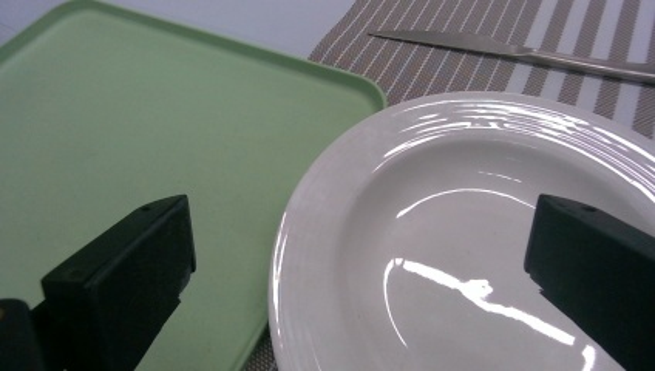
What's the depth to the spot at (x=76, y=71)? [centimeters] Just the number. 31.2
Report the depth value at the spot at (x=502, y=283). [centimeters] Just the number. 17.3
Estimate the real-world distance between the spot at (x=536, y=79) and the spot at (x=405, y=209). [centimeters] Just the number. 15.1
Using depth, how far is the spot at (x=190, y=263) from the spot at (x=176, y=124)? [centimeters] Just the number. 20.6
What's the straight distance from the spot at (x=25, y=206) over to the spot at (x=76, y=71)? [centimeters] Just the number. 14.1
